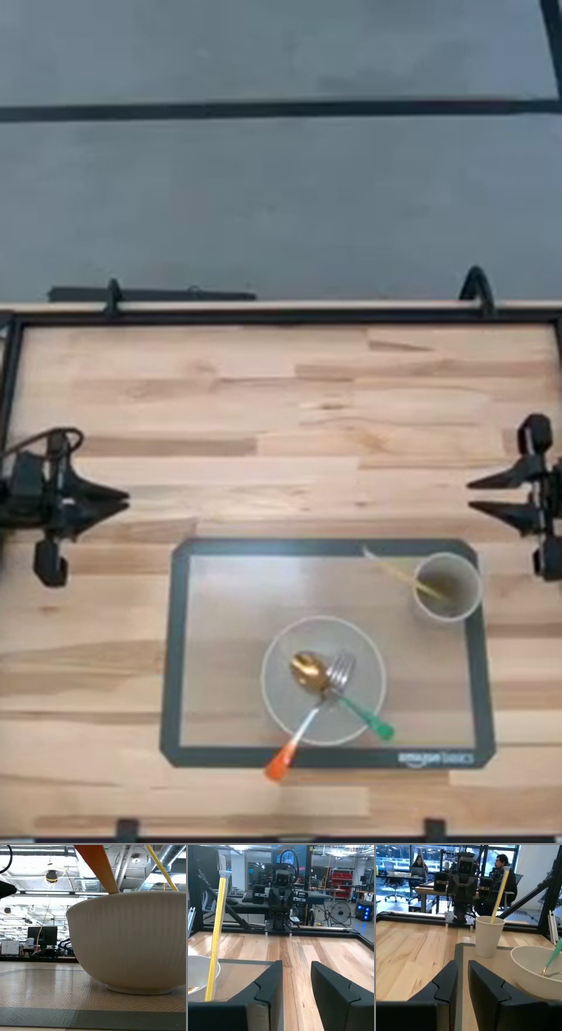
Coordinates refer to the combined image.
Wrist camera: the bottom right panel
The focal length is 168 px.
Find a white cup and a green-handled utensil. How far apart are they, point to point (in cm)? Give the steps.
White cup: at (488, 938), depth ≈ 48.7 cm
Green-handled utensil: at (556, 948), depth ≈ 40.7 cm
Gap in the image plane ≈ 14.9 cm
Depth gap = 48.7 - 40.7 = 8.0 cm
Total distance = √(gap in the image plane² + depth gap²) = √(14.9² + 8.0²) = 16.9 cm
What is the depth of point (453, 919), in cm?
77.5
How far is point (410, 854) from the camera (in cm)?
429.1
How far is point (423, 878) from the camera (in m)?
4.214
